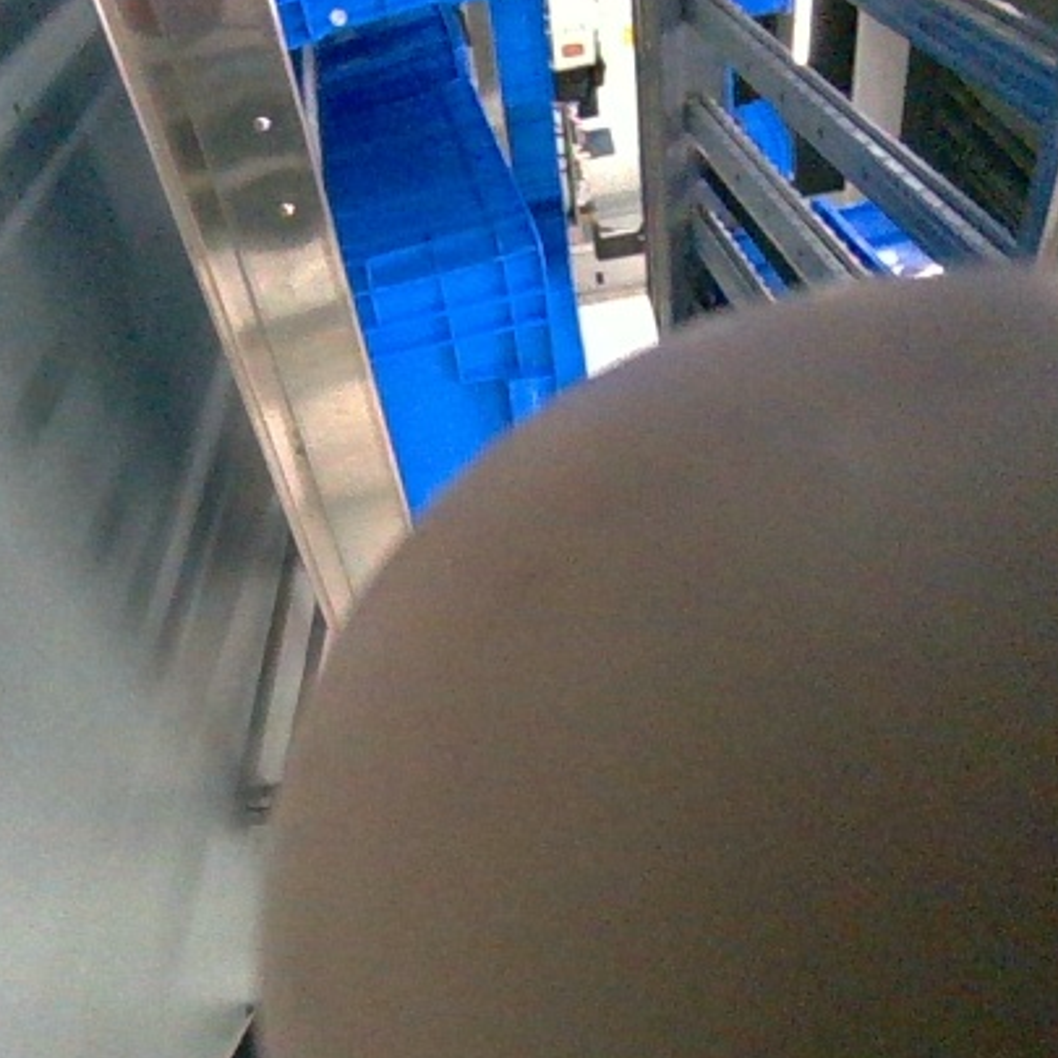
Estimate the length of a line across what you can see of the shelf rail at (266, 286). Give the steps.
Actual size ~ 9.8 cm
Edges: (211, 306), (341, 260)
Size in pixels = sqrt((341 - 211)**2 + (306 - 260)**2) = 138 px
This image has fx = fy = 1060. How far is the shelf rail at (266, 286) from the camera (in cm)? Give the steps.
Depth = focal length * actual size / size in pixels = 1060 * 9.8 / 138 = 75.3 cm
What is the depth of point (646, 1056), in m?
0.065
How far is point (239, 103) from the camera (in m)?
0.675
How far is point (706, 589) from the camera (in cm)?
7.2
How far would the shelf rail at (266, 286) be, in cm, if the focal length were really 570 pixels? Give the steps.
Depth = focal length * actual size / size in pixels = 570 * 9.8 / 138 = 40.5 cm
